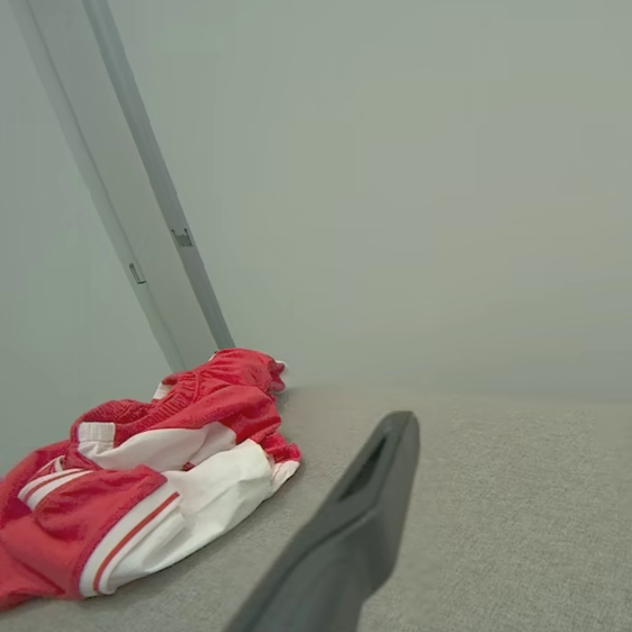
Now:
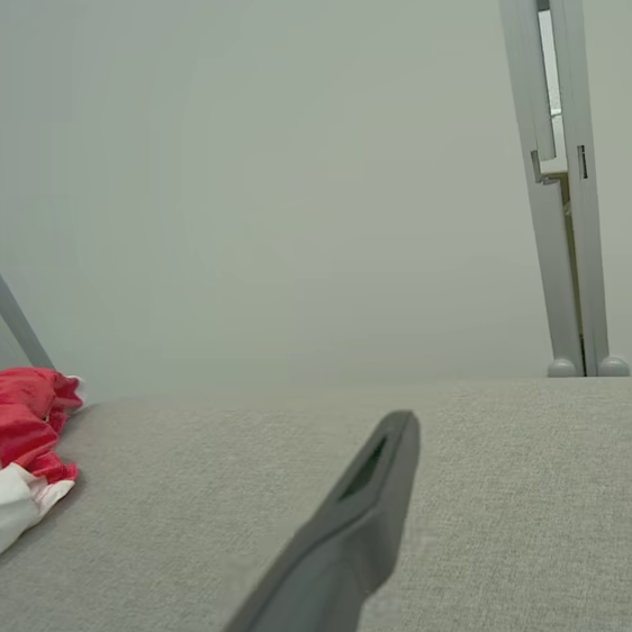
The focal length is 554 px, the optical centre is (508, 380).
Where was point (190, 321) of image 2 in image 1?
[360, 317]
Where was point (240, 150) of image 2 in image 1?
[431, 162]
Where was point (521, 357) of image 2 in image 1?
out of view
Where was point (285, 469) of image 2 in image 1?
[494, 478]
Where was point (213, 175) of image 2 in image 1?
[402, 185]
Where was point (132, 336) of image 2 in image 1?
[305, 326]
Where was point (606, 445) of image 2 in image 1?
out of view
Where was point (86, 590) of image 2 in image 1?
hidden
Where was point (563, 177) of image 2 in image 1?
out of view
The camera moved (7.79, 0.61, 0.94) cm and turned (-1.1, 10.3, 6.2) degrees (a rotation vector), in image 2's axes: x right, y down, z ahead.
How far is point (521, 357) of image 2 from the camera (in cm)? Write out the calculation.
Same point in image 1: out of view, so can't triangulate
Estimated depth ≈ 76.8 cm
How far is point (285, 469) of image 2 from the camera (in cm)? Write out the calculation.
Same point in image 1: (494, 478)
Lens distortion: small
Without the rotation = (494, 478) rotated by (1.1, -10.3, -6.2) degrees = (404, 475)
Disparity in x = 404 − 285 = 119 px
Pixels from centre = 404 − 508 = -104 px
Depth = (focal length × move right − pixels from centre × move ahead) / disparity = (554 × 7.79 − (-104) × 0.94) / 119 = (4315.66 − (-97.76)) / 119 = 4413.42 / 119 = 37.1 cm
